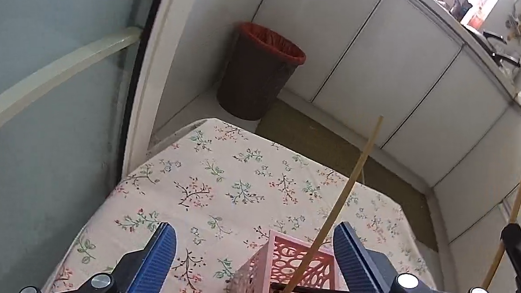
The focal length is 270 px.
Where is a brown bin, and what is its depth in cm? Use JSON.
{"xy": [262, 62], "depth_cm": 83.9}
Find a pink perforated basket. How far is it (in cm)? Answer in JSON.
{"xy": [267, 261], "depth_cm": 21.2}
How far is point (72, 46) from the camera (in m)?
0.147
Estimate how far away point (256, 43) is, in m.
0.804
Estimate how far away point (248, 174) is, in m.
0.425
